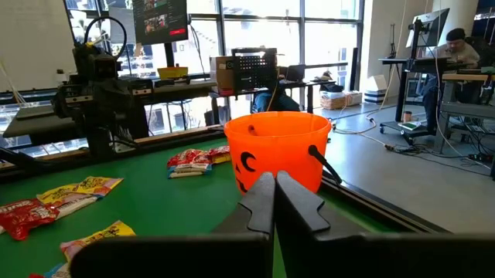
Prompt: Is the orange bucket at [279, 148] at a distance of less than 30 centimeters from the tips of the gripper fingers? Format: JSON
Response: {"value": true}

